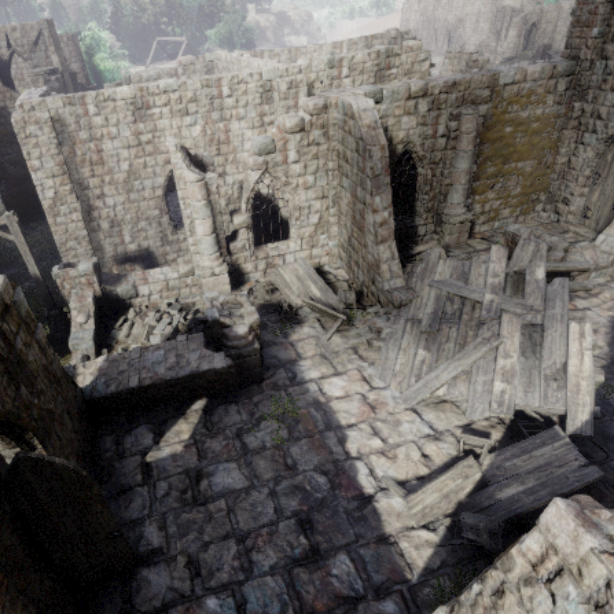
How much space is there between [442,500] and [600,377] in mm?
4809

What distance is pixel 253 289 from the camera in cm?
1676

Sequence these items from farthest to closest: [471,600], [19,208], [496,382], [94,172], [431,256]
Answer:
[19,208]
[94,172]
[431,256]
[496,382]
[471,600]

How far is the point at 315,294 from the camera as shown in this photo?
1547 cm

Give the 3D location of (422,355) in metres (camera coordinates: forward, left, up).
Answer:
(12.48, -3.13, -1.36)

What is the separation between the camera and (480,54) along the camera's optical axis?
115 ft

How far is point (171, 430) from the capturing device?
10.9m

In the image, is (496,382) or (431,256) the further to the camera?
(431,256)

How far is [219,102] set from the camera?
56.9 ft

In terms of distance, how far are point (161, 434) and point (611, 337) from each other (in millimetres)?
12971

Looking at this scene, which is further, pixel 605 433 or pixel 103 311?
pixel 103 311

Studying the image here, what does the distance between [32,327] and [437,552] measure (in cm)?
910

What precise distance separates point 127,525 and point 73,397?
332 centimetres

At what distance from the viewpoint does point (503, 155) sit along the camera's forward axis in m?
18.5

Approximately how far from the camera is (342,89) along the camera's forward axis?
1563cm

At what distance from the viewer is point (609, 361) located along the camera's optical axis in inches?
499

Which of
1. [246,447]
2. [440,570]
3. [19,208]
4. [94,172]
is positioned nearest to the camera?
[440,570]

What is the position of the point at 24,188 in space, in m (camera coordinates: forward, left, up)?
(27.63, 18.60, 7.73)

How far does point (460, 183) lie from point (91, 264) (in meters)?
14.0

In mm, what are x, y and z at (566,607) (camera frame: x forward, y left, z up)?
(4160, -2383, -2795)

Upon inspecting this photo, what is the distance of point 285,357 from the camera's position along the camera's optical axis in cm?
1324

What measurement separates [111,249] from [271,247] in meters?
7.04

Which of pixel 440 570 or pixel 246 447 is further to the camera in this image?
pixel 246 447
